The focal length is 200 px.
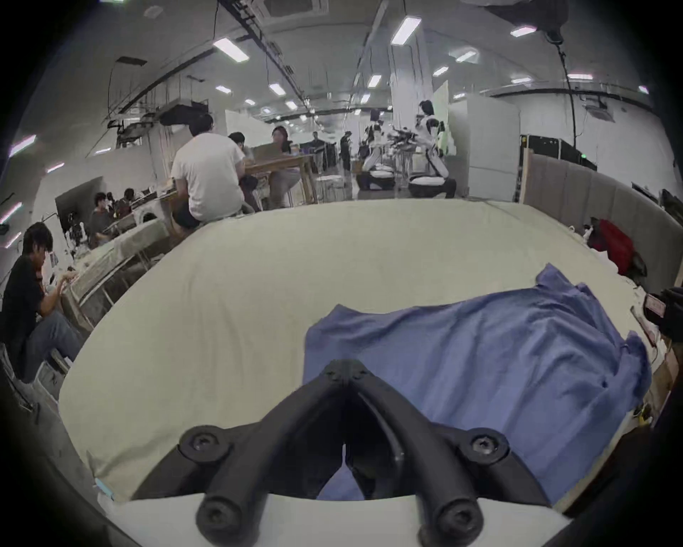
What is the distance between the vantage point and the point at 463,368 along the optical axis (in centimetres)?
20.3

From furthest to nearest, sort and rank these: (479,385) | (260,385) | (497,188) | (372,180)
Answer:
(372,180)
(497,188)
(260,385)
(479,385)

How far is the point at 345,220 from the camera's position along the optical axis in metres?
0.710

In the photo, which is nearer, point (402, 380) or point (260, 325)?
point (402, 380)

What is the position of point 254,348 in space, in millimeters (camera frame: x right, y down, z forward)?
(-130, 110, 269)

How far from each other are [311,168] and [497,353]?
2.371 metres

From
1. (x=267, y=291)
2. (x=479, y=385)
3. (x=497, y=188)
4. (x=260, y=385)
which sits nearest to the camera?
(x=479, y=385)

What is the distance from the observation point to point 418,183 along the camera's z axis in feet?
8.522

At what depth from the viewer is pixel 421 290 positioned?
1.139 feet

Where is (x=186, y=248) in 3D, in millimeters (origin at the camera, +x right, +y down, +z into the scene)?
(-664, -112, 700)

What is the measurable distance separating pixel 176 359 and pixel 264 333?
17.2 cm

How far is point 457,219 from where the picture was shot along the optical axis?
2.150 feet

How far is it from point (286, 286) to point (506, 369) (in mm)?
396

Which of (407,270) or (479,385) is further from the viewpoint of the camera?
(407,270)

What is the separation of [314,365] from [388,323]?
0.384 feet

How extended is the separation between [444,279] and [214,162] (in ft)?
4.857

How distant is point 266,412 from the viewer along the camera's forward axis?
0.187m

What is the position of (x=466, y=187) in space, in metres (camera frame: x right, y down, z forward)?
(1.948, -1.351, 2.590)

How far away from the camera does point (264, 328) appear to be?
0.301m

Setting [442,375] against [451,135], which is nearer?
[442,375]

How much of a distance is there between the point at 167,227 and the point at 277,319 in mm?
1858

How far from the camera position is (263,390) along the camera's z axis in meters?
0.212

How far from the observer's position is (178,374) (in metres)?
0.221
